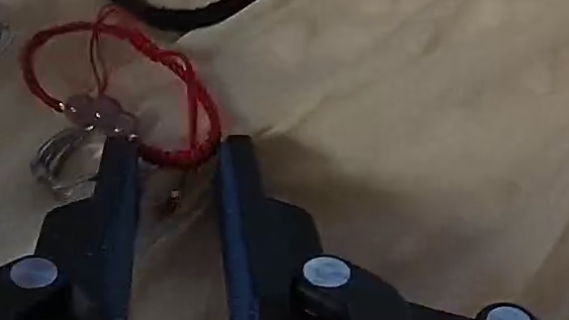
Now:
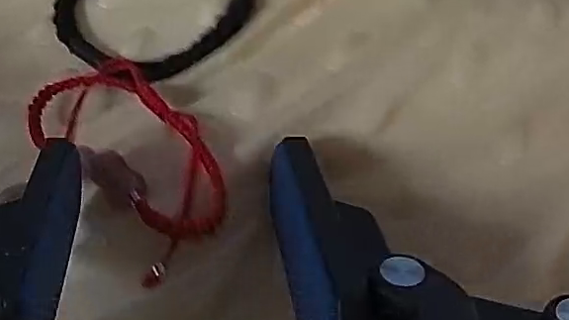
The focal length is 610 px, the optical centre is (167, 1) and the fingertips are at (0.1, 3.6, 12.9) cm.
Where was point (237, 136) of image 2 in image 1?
[284, 73]
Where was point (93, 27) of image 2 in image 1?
out of view
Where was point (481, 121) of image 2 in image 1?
[512, 55]
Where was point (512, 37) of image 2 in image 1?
out of view
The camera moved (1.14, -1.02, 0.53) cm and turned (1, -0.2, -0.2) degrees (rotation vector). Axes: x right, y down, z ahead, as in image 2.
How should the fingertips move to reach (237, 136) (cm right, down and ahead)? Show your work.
Match in image 1: (284, 73)
Lens distortion: small
Corrected for the turn = (284, 73) rotated by (-1, 0.2, 0.2) degrees = (286, 84)
Shift in y = 84 - 136 = -52 px
Pixels from centre = 84 - 1 = 83 px
Depth = (focal length * move down - pixels from centre * move ahead) / shift = (610 * (-1.02) - 83 * 0.53) / (-52) = (-622.2 - 43.99) / (-52) = -666.19 / (-52) = 12.8 cm
Right of the camera = (x - centre x) * depth / focal length = (237 - 167) * 12.8 / 610 = 1.5 cm
Down from the camera = (y - centre y) * depth / focal length = (136 - 1) * 12.8 / 610 = 2.8 cm
Offset = (right, down, depth) - fingertips = (1.5, 2.8, 12.8) - (0.1, 3.6, 12.9) = (1.4, -0.8, -0.1) cm
Between the fingers? yes
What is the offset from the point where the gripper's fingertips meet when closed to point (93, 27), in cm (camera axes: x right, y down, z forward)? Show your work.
Match in image 1: out of view, so can't triangulate
Estimated depth ≈ 16.7 cm
Right of the camera = (x - centre x) * depth / focal length = (93 - 167) * 16.7 / 610 = -2.0 cm
Down from the camera = (y - centre y) * depth / focal length = (27 - 1) * 16.7 / 610 = 0.7 cm
Offset = (right, down, depth) - fingertips = (-2.0, 0.7, 16.7) - (0.1, 3.6, 12.9) = (-2.1, -2.9, 3.8) cm
Between the fingers? no
